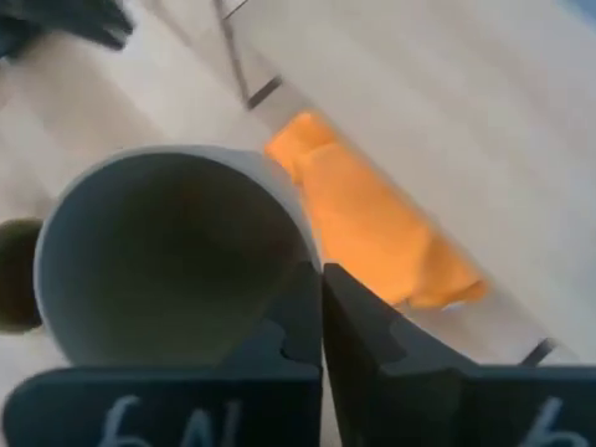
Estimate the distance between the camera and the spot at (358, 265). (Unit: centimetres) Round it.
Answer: 42 centimeters, roughly.
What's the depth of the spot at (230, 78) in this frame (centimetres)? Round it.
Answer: I'd say 48 centimeters.
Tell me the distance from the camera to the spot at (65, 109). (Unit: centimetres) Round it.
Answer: Roughly 48 centimeters from the viewpoint.
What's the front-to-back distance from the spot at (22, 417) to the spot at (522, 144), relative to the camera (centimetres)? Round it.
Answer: It's 26 centimeters deeper.
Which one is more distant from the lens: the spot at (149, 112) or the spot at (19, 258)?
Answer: That's the spot at (149, 112).
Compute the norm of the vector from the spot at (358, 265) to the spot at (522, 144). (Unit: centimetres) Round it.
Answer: Looks like 19 centimeters.
